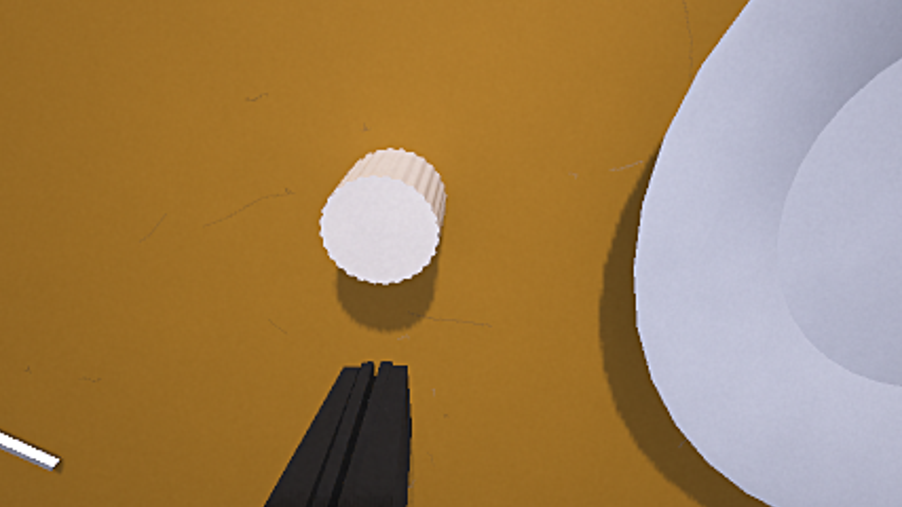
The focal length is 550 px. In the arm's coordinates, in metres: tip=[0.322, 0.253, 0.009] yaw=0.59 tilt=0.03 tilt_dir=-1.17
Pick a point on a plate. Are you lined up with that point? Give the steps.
Plate: at (862, 216)
Where the gripper would land: (404, 301)
Error right in the picture ≈ 0.096 m
Error up in the picture ≈ 0.021 m
Picture right, in the arm's axes = (cos(yaw), sin(yaw)) = (cos(0.59), sin(0.59)) = (0.831, 0.556)
Picture up, in the arm's axes = (-sin(yaw), cos(yaw)) = (-0.556, 0.831)
Move = error right × picture right + error up × picture up = 0.096 × (0.831, 0.556) + 0.021 × (-0.556, 0.831) = (0.068, 0.071) m
Goal = tip + move = (0.322, 0.253) + (0.068, 0.071) = (0.390, 0.324) m
Length of the move = √(0.068² + 0.071²) = 0.098 m
Lined up (within 0.02 m)? 0.098 ≥ 0.02, so no
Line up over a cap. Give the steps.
Cap: at (385, 216)
Where the gripper would land: (404, 301)
Error right in the picture ≈ 0.001 m
Error up in the picture ≈ 0.028 m
Picture right, in the arm's axes = (cos(yaw), sin(yaw)) = (cos(0.59), sin(0.59)) = (0.831, 0.556)
Picture up, in the arm's axes = (-sin(yaw), cos(yaw)) = (-0.556, 0.831)
Move = error right × picture right + error up × picture up = 0.001 × (0.831, 0.556) + 0.028 × (-0.556, 0.831) = (-0.015, 0.024) m
Goal = tip + move = (0.322, 0.253) + (-0.015, 0.024) = (0.307, 0.277) m
Length of the move = √((-0.015)² + 0.024²) = 0.028 m
Lined up already (within 0.02 m)? 0.028 ≥ 0.02, so no
